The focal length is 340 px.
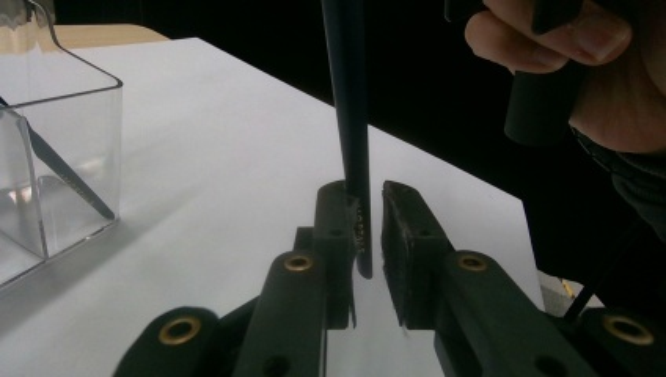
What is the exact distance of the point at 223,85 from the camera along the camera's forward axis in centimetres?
39.1

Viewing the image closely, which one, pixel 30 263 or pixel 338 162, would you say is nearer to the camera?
pixel 30 263

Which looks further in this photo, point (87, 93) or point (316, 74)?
point (316, 74)

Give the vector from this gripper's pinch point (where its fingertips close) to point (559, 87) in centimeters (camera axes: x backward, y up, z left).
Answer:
(-1.8, 4.7, -7.8)

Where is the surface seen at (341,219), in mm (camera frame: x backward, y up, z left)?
(-82, -7, -2)

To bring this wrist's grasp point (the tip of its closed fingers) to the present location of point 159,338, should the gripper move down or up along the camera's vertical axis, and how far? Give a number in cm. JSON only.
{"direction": "down", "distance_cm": 1.7}

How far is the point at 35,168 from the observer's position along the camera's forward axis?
0.437ft

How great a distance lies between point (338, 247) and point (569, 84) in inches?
4.68

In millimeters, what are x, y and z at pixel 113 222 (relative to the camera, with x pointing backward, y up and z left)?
(-194, -19, 126)

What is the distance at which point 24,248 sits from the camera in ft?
0.487

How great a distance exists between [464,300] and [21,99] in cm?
22.6

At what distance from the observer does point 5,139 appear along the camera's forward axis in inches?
4.64

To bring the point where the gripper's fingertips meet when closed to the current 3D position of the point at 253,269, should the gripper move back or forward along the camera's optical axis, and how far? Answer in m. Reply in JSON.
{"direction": "forward", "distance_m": 0.092}

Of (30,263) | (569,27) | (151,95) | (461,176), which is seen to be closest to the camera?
(569,27)

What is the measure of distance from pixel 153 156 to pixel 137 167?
0.019m

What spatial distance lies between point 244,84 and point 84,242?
0.284 metres

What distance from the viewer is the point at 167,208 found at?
0.219m

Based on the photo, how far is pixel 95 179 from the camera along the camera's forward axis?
0.164 metres

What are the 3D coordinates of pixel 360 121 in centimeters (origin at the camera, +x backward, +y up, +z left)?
(-7.4, 1.4, -0.6)

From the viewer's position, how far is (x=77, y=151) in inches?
5.77

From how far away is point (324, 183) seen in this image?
1.007 ft

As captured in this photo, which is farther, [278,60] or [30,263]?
[278,60]

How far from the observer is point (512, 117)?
0.480 feet

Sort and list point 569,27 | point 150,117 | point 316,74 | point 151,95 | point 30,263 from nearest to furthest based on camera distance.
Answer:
point 569,27, point 30,263, point 150,117, point 151,95, point 316,74

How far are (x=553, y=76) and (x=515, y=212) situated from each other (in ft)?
1.019

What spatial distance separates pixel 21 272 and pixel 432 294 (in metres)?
0.181

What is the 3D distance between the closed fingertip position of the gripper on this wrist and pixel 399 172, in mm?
271
